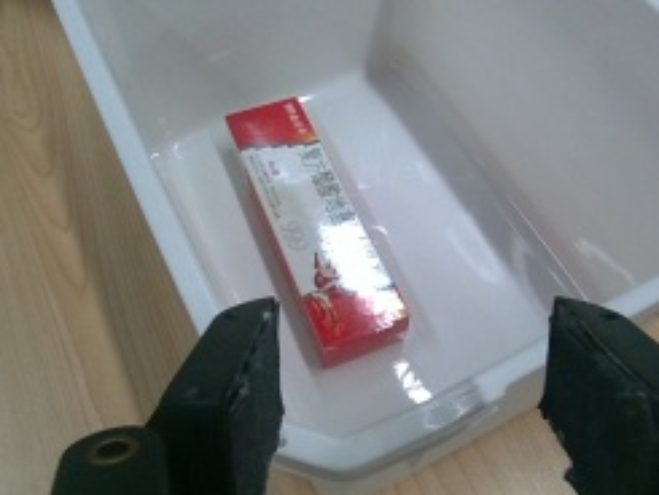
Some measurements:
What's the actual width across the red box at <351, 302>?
Something like 40 mm.

